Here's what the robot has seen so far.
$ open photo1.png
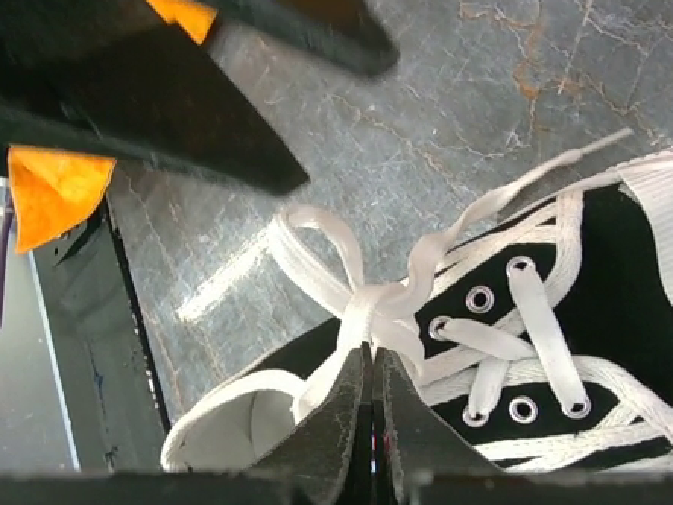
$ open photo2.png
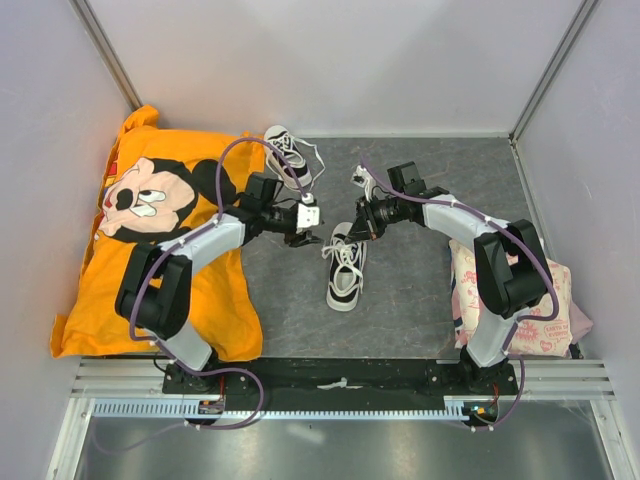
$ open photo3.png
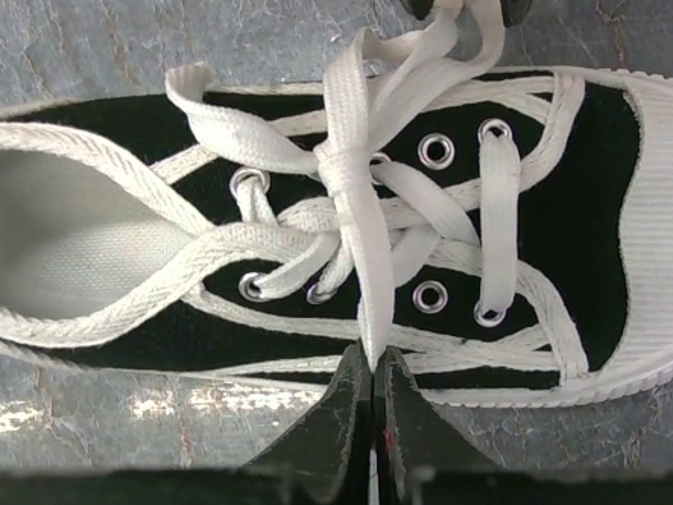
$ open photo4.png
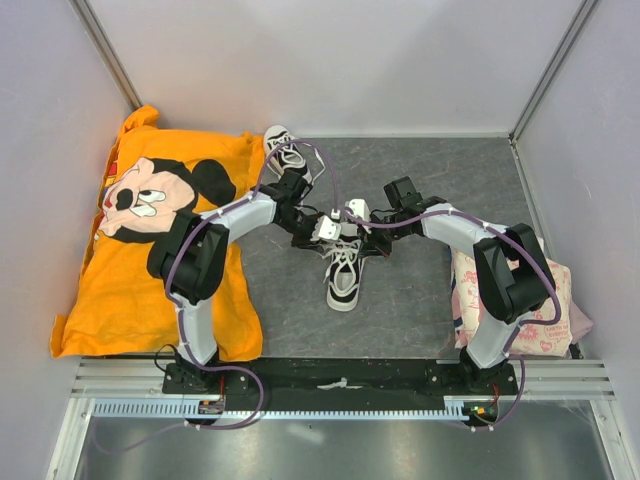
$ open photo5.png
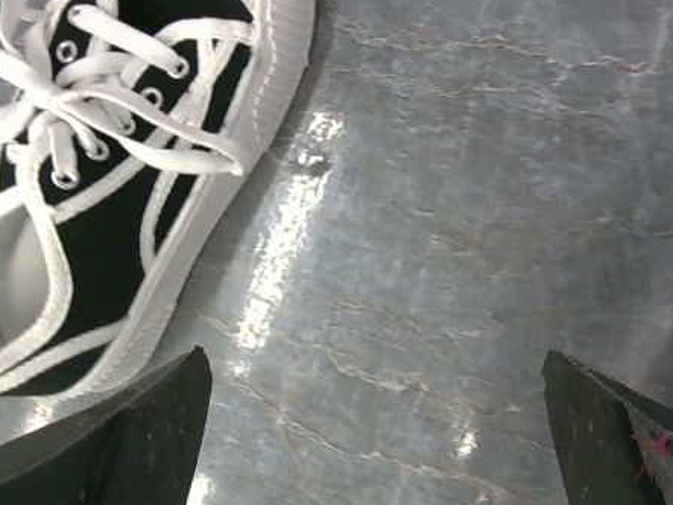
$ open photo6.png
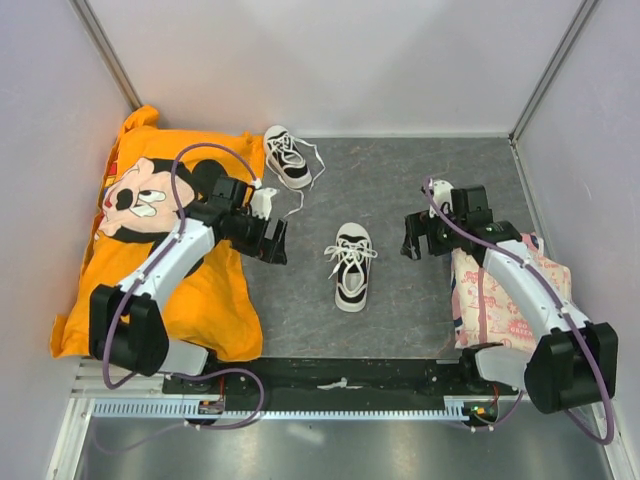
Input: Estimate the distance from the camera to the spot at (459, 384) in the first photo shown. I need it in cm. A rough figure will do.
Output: 18 centimeters.
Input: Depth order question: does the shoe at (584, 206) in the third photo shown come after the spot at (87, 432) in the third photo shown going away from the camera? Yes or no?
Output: No.
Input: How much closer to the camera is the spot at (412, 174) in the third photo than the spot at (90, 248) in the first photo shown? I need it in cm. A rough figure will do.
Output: 33 centimeters.
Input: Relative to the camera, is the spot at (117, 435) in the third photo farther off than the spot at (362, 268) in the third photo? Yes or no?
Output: Yes.
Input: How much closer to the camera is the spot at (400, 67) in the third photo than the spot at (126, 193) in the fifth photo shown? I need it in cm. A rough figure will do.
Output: 11 centimeters.
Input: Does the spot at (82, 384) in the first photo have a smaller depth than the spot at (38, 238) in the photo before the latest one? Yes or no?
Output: No.
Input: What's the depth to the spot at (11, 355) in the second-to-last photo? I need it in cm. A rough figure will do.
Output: 23 centimeters.
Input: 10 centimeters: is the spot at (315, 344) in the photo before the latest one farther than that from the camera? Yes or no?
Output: Yes.
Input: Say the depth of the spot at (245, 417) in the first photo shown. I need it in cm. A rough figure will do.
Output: 27 centimeters.
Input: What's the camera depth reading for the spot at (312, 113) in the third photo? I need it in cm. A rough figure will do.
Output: 14 centimeters.
